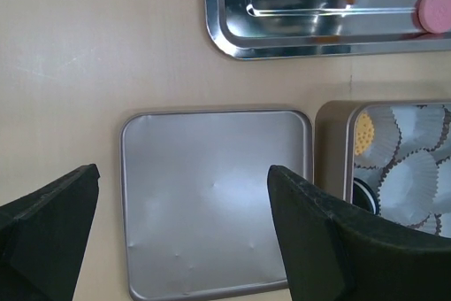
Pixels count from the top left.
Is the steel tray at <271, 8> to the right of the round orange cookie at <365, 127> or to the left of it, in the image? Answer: left
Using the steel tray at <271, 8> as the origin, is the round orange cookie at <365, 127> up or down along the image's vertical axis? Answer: down
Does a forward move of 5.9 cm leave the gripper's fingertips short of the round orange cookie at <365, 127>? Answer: Yep.
